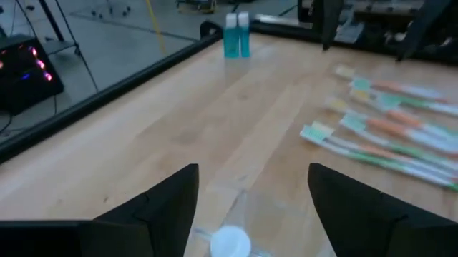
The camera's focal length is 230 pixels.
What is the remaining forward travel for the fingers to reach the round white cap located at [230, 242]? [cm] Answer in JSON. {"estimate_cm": 7.3}
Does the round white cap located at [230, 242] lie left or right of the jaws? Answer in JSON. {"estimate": "left"}
